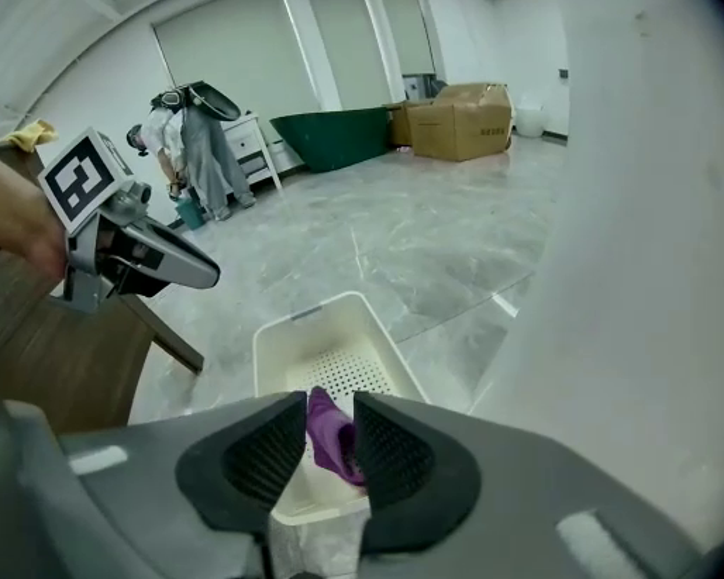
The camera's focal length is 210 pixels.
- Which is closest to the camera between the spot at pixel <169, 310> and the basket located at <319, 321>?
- The basket located at <319, 321>.
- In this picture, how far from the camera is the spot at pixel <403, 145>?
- 229.4 centimetres.
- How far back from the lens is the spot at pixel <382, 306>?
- 63.9 centimetres.
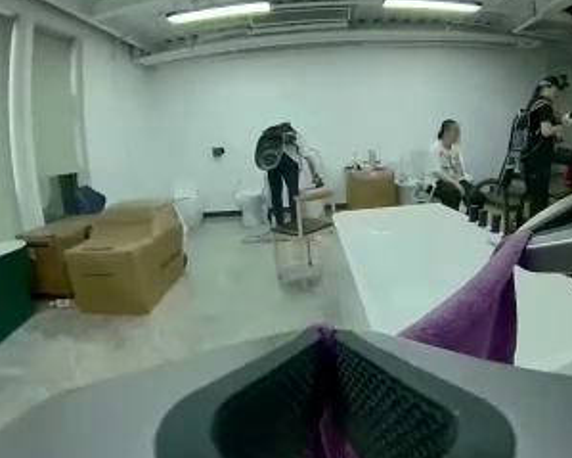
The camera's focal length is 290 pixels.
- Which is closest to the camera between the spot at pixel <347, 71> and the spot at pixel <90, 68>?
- The spot at pixel <90, 68>.
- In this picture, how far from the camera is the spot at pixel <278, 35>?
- 368.9 centimetres.
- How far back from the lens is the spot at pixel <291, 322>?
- 179.3 centimetres.
